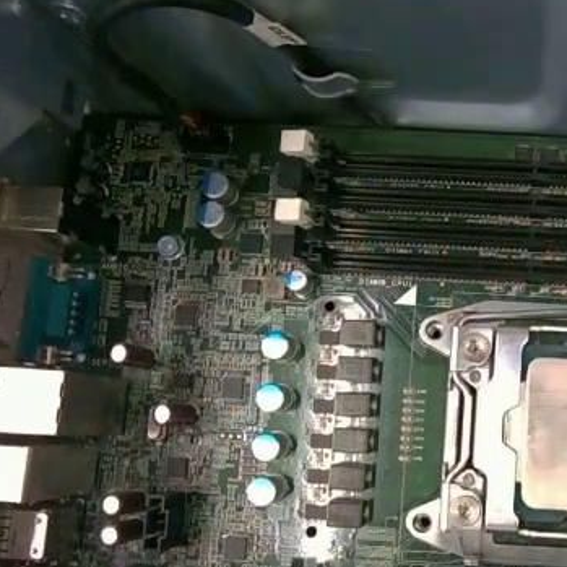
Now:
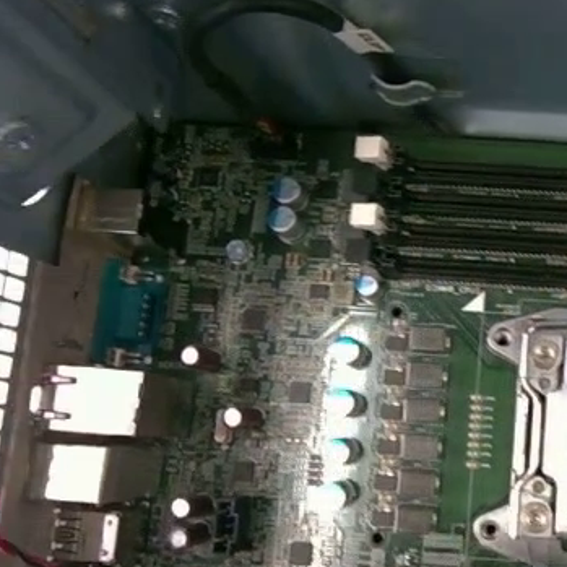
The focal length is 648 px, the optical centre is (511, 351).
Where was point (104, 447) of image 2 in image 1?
[27, 447]
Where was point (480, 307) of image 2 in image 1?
[412, 301]
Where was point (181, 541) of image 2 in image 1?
[111, 538]
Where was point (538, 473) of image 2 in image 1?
[469, 466]
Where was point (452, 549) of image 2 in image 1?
[384, 542]
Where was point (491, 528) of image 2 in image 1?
[424, 521]
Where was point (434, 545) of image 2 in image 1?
[367, 538]
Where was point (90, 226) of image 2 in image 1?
[11, 225]
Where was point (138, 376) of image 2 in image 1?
[59, 375]
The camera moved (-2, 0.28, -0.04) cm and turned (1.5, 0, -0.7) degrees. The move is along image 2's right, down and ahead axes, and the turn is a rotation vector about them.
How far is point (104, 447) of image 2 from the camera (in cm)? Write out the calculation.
Match in image 1: (27, 447)
Lens distortion: too large to triangulate
Estimated depth ≈ 16.0 cm
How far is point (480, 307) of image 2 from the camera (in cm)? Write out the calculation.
Match in image 1: (412, 301)
Lens distortion: small
Corrected for the turn = (412, 301) rotated by (-1.5, 0, 0.7) degrees = (413, 317)
Shift in x = 413 − 480 = -67 px
Pixels from centre = 413 − 511 = -98 px
Depth = (focal length × move right − pixels from centre × move ahead) / shift = (648 × (-2) − (-98) × (-0.04)) / (-67) = (-1296 − 3.92) / (-67) = -1299.92 / (-67) = 19.4 cm
